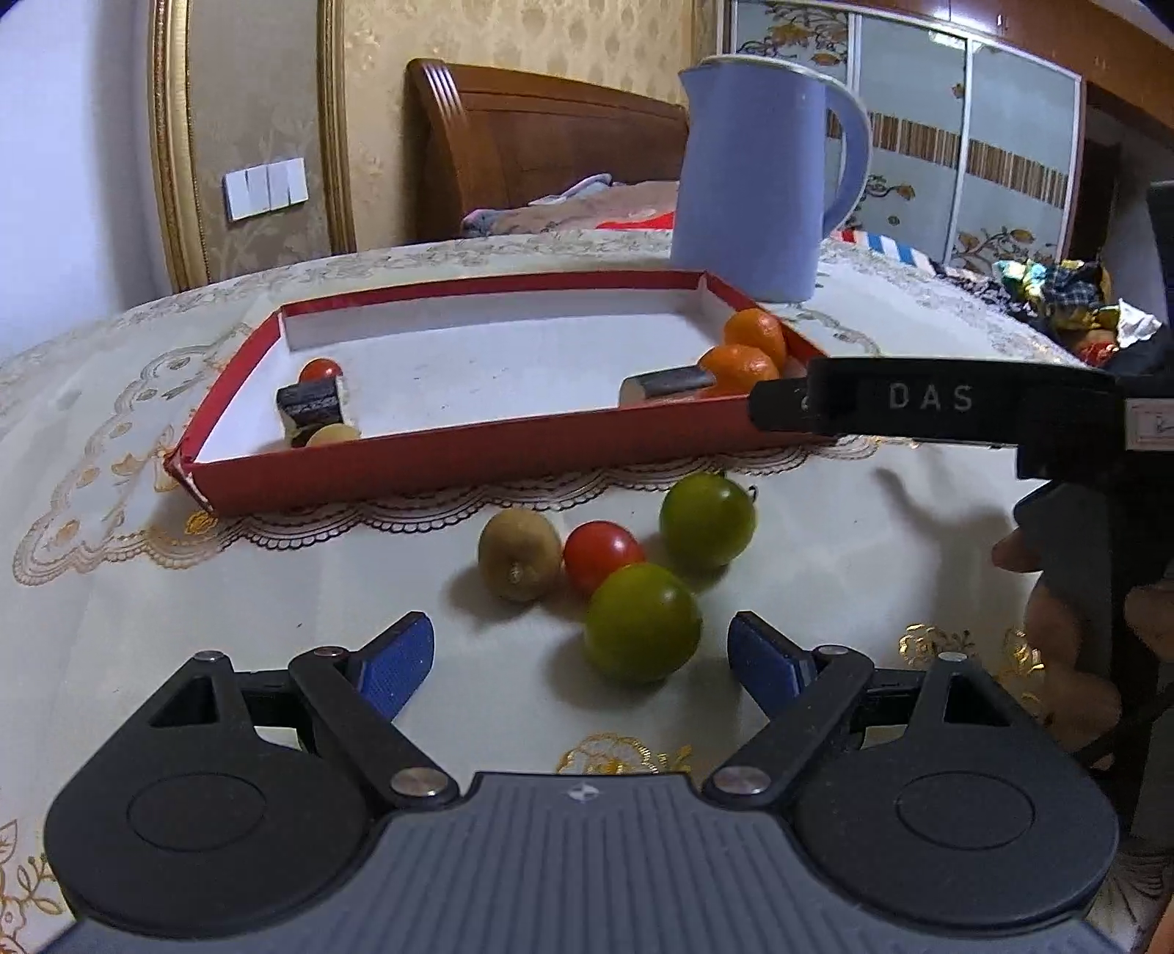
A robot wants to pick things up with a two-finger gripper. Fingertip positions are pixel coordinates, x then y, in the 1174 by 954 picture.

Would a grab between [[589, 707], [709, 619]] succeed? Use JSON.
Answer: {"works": true}

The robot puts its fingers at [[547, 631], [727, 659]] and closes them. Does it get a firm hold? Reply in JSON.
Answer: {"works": true}

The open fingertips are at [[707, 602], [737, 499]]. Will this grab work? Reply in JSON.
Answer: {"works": true}

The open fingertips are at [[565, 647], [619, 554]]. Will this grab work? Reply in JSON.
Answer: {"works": false, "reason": "misses"}

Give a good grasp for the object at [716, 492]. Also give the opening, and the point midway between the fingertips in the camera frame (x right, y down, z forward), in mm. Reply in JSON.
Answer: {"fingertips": [[657, 484], [750, 608]], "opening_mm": 69, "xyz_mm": [42, 18, 194]}

